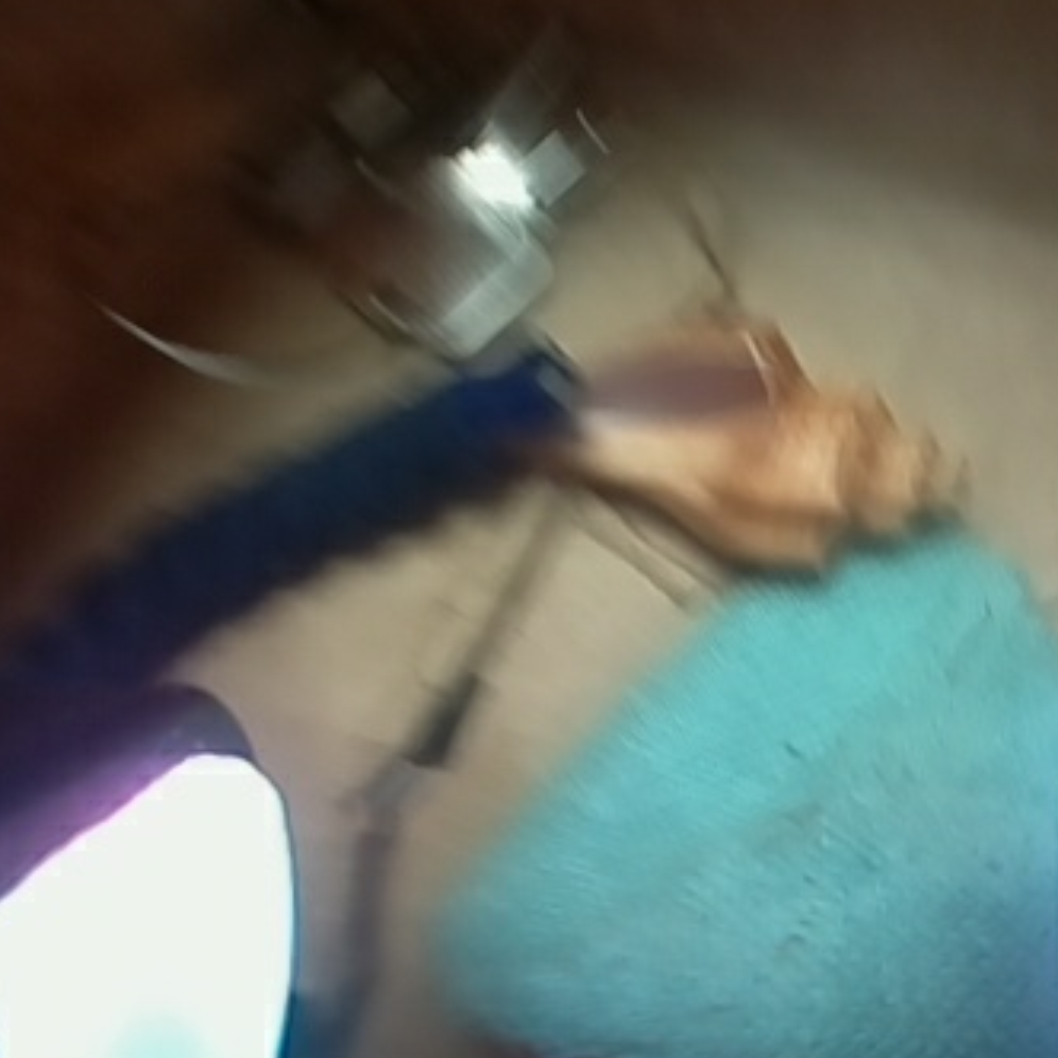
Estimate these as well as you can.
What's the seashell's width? 0.028m.
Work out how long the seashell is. 0.049m.
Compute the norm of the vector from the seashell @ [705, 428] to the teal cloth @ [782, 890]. 0.061m.
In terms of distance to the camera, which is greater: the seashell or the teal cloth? The seashell.
